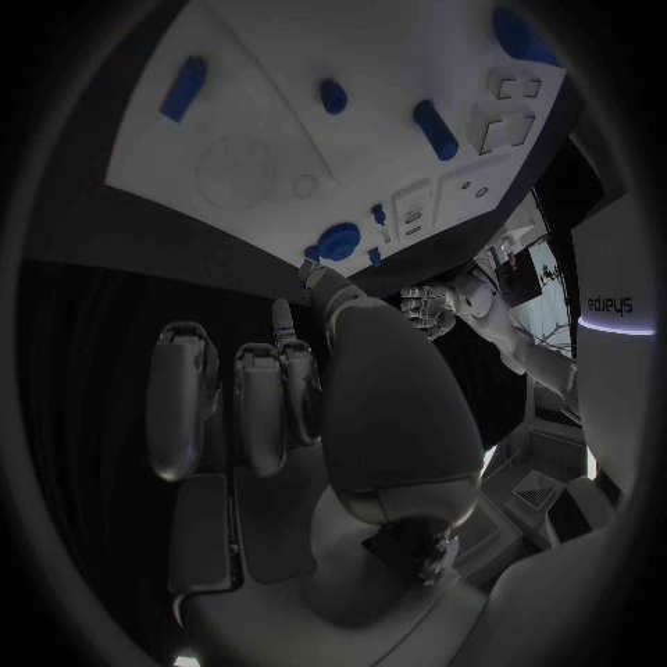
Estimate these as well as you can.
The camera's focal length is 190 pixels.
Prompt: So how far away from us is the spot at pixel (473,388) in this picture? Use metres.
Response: By my estimate, the spot at pixel (473,388) is 1.054 meters from the camera.

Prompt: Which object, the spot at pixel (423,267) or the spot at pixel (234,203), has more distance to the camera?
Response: Between the spot at pixel (234,203) and the spot at pixel (423,267), the one that lies farther from the camera is the spot at pixel (423,267).

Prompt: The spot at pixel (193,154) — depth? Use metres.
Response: From the viewpoint of this photo, the spot at pixel (193,154) is 0.087 meters away.

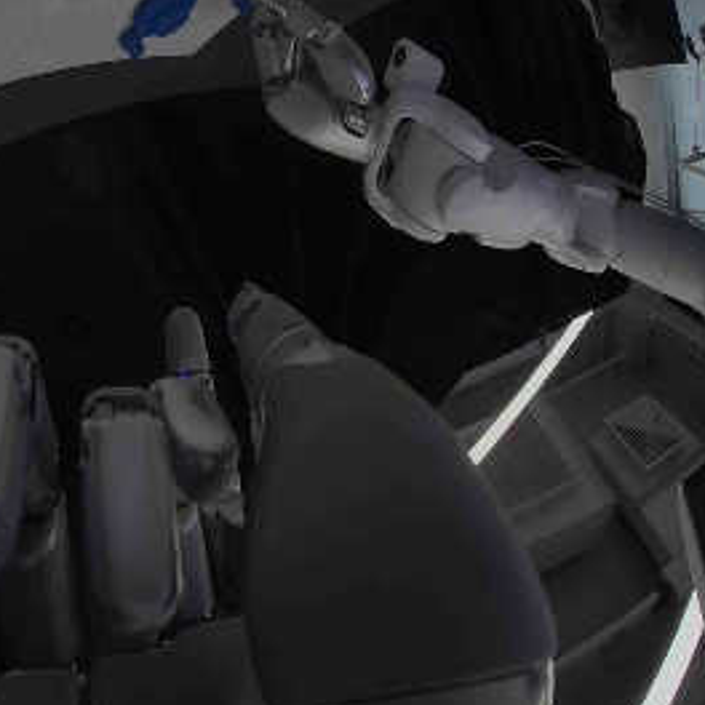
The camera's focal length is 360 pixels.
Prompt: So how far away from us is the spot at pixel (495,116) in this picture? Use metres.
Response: By my estimate, the spot at pixel (495,116) is 1.139 meters from the camera.

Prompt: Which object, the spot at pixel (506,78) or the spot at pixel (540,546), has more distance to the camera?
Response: Between the spot at pixel (540,546) and the spot at pixel (506,78), the one that lies farther from the camera is the spot at pixel (540,546).

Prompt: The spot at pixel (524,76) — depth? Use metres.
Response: From the viewpoint of this photo, the spot at pixel (524,76) is 1.107 meters away.

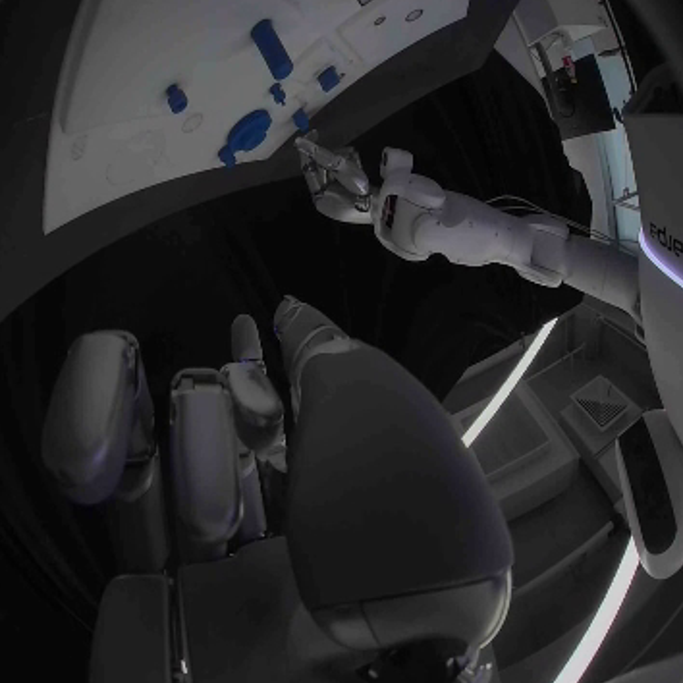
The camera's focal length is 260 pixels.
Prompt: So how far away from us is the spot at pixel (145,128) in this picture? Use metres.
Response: By my estimate, the spot at pixel (145,128) is 0.156 meters from the camera.

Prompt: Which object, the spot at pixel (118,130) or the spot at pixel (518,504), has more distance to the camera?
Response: Between the spot at pixel (518,504) and the spot at pixel (118,130), the one that lies farther from the camera is the spot at pixel (518,504).

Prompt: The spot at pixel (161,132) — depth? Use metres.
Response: From the viewpoint of this photo, the spot at pixel (161,132) is 0.178 meters away.

